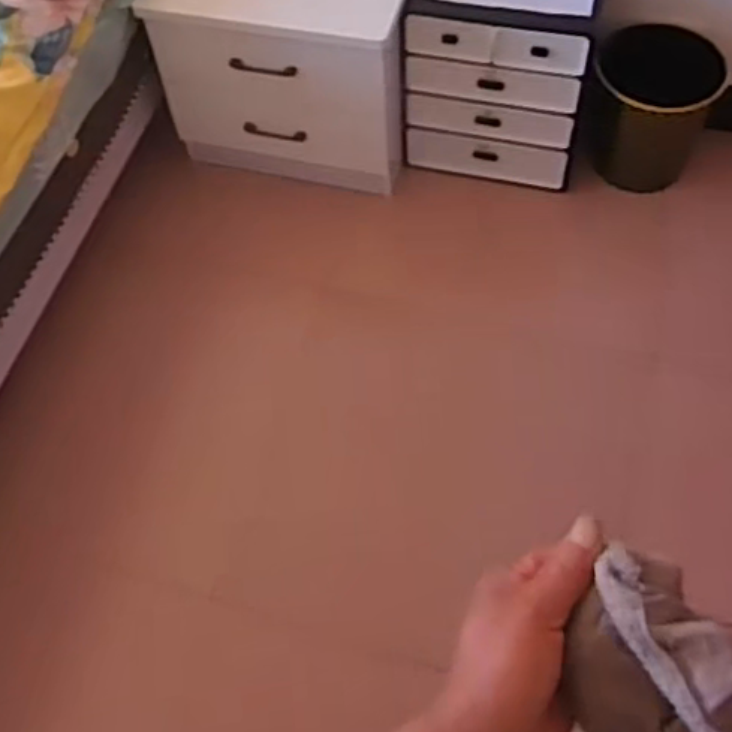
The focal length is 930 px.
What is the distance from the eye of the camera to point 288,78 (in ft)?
5.447

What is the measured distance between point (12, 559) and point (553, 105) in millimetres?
1206

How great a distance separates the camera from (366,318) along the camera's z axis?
6.714 ft

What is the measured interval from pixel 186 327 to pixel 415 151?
59.2 cm

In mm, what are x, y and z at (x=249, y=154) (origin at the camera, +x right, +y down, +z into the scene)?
(-246, -447, 1895)

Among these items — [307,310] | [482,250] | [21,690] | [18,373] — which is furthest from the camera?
[482,250]

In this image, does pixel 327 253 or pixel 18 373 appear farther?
pixel 327 253

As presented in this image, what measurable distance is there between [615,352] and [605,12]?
80.8cm

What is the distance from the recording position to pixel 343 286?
1970 mm

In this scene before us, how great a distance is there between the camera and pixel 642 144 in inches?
70.37

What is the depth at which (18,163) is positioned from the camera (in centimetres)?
139.4

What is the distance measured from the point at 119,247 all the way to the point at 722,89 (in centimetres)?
119.9

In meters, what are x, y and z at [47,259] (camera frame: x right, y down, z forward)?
(-0.559, -0.189, 1.584)

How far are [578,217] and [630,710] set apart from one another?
166.6 centimetres

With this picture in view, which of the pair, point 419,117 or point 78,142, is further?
point 419,117

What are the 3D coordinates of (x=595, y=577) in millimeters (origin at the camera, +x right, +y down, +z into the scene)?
(107, 96, 468)

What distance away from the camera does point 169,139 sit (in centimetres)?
192.8

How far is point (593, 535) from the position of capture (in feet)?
1.581

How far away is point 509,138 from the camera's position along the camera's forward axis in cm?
177.6

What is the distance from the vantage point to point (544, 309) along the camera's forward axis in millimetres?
2142

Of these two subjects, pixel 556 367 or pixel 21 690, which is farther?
pixel 556 367

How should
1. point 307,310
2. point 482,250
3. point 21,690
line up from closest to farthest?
1. point 21,690
2. point 307,310
3. point 482,250

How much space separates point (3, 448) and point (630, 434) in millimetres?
1253
